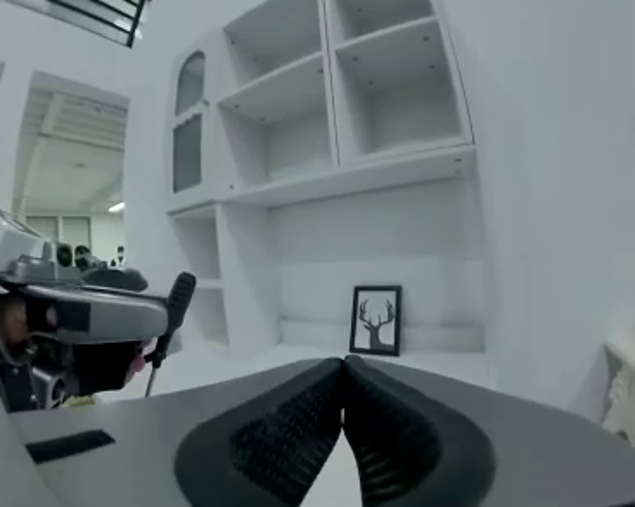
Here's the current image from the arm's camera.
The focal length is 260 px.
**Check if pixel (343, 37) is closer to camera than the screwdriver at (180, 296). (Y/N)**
N

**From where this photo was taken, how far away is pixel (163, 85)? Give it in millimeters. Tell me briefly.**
Approximately 1356 millimeters.

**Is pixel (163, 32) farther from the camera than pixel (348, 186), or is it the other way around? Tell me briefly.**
Farther: pixel (163, 32)

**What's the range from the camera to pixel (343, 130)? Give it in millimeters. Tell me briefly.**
Maybe 569 millimeters.

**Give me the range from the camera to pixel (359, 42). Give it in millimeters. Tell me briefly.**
Somewhere near 517 millimeters.

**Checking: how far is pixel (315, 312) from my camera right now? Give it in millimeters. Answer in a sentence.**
The depth is 930 millimeters.

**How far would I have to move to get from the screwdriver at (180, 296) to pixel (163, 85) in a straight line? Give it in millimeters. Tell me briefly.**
Just about 1832 millimeters.

